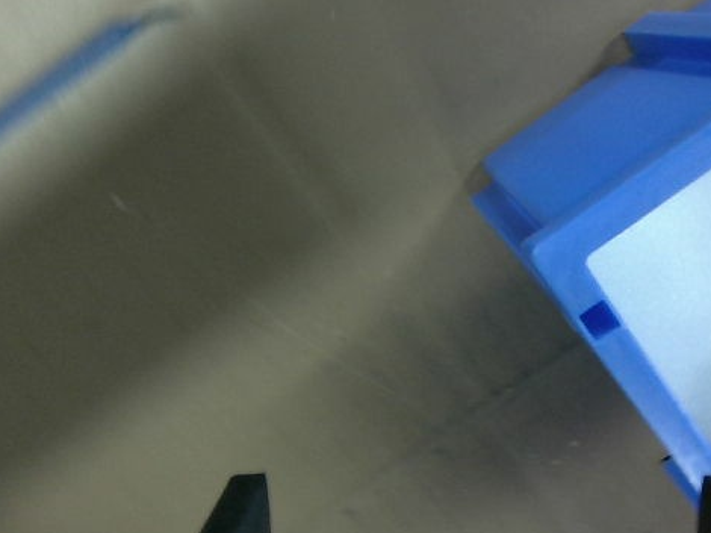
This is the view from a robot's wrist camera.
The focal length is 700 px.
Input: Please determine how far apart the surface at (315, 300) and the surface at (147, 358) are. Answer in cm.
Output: 8.5 cm
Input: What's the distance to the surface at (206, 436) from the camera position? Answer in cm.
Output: 36.0 cm
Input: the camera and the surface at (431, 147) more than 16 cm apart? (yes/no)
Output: yes
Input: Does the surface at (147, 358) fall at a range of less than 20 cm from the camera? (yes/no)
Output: no
